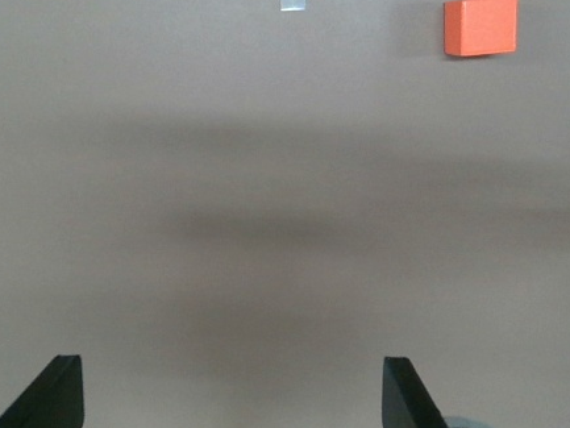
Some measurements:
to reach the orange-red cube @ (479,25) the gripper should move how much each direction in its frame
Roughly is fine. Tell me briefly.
Move the gripper 0.20 m to the right, 0.17 m up and 0.31 m forward.
